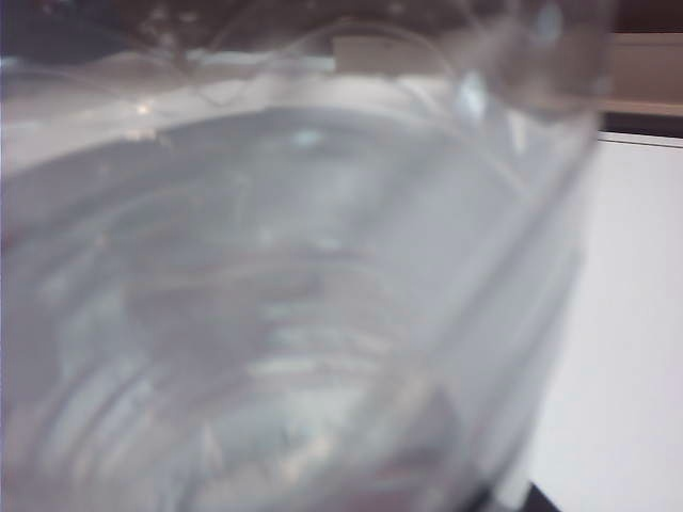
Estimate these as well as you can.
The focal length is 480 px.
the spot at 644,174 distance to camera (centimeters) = 31.9
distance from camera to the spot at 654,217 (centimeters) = 27.5
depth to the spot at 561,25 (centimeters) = 44.6
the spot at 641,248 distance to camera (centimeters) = 25.3
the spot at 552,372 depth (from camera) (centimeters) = 19.3
